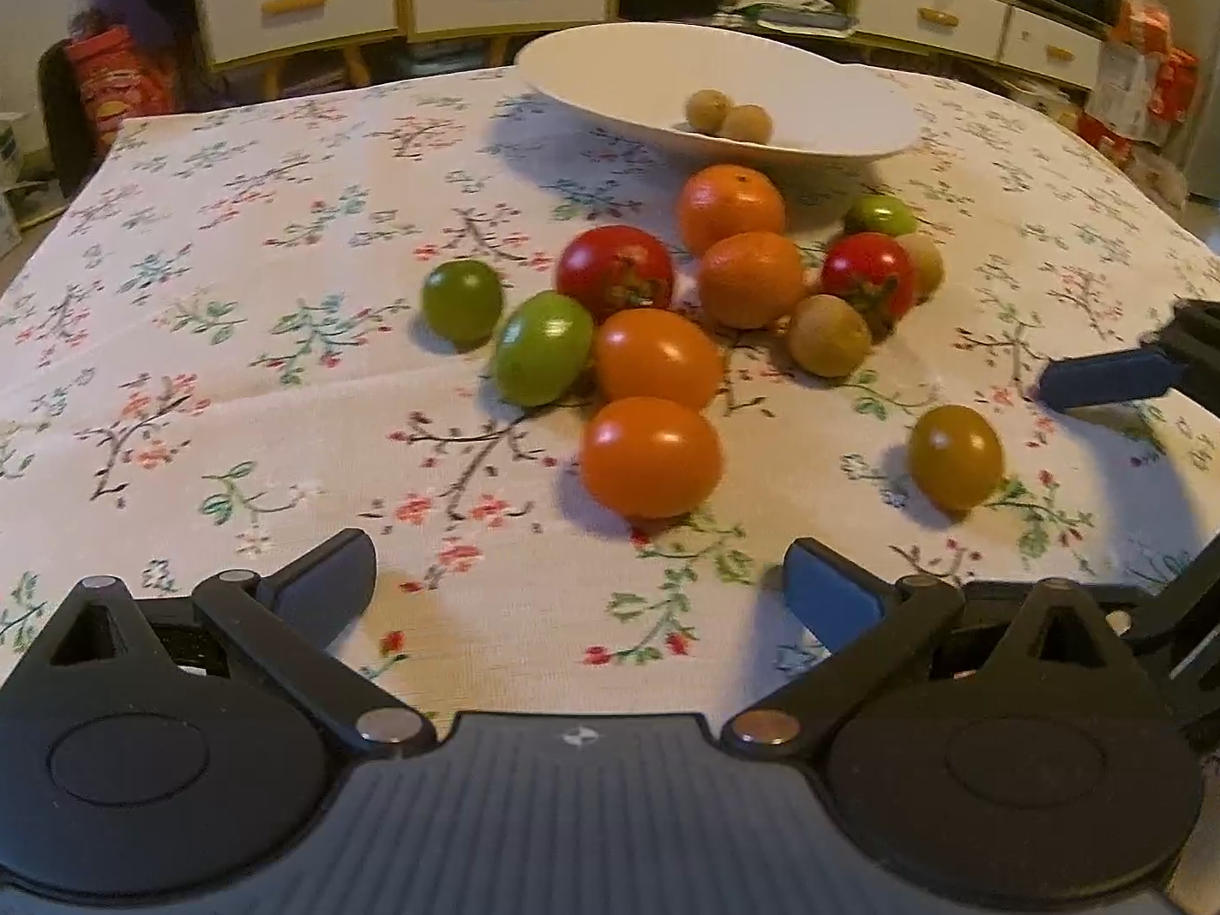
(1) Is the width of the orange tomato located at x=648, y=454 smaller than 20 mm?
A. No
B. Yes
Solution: A
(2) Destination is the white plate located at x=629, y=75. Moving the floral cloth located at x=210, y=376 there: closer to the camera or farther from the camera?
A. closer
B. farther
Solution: B
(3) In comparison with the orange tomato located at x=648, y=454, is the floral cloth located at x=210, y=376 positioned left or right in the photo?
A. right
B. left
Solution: B
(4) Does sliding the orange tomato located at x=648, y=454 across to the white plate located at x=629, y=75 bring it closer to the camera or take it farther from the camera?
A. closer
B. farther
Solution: B
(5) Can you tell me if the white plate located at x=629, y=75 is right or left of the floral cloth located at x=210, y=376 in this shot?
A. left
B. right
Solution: B
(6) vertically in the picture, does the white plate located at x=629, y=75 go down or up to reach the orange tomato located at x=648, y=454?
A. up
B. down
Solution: B
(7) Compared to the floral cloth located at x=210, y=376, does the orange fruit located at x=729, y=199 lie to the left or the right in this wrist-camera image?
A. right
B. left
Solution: A
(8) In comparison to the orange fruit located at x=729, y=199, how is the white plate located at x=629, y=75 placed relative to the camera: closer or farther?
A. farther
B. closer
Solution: A
